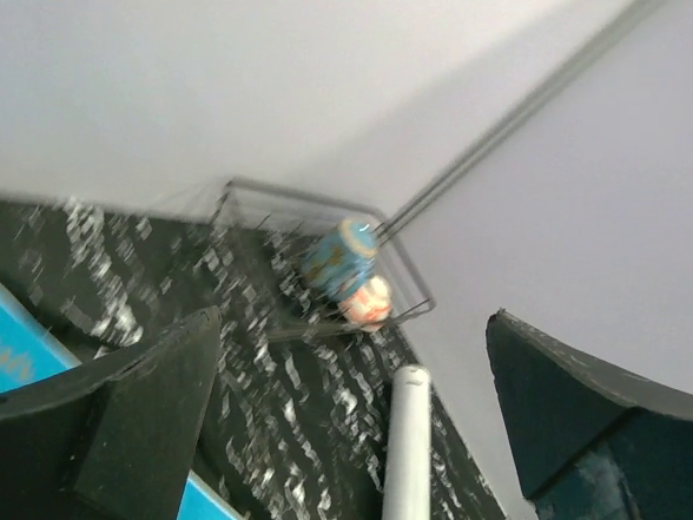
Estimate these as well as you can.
Does the gap between the lens and the point at (345, 307) exceed 56 centimetres?
=> yes
What depth does the camera see the point at (367, 76) at? Round it.
=> about 66 centimetres
distance from camera to the point at (367, 155)? Round it.
=> about 83 centimetres
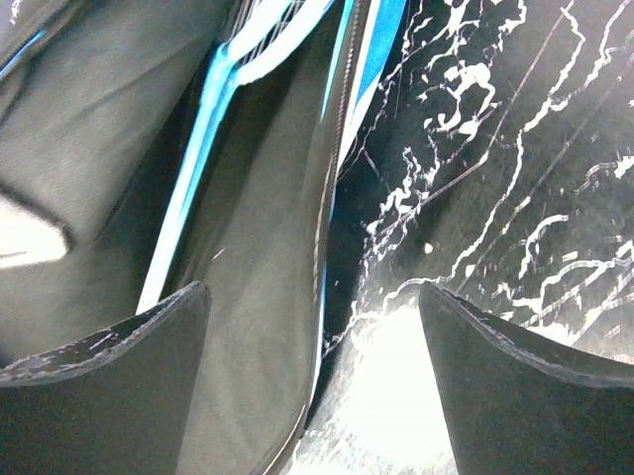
Does the gap between the lens and the point at (406, 107) exceed 10 centimetres?
=> yes
What depth does the camera see the point at (527, 178) at? Round it.
=> about 21 centimetres
distance from camera to the point at (445, 134)? Round it.
=> about 23 centimetres
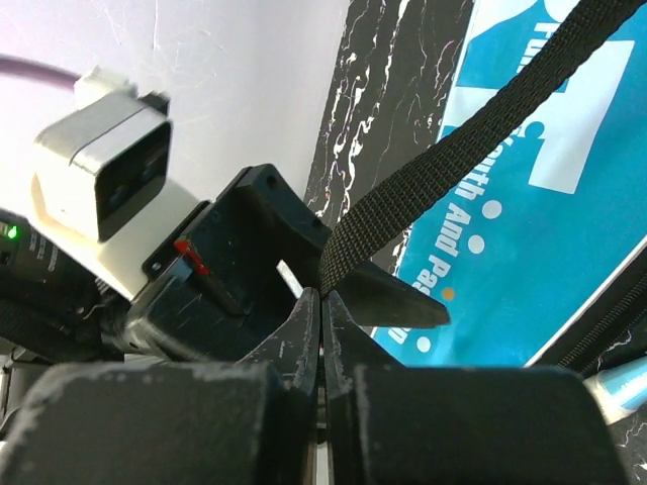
Does the gap between the lens and the point at (272, 217) exceed 30 centimetres?
=> no
What depth does the camera see the point at (149, 283) at? Round it.
=> about 16 centimetres
distance from camera to the point at (301, 358)? Round it.
=> about 8 centimetres
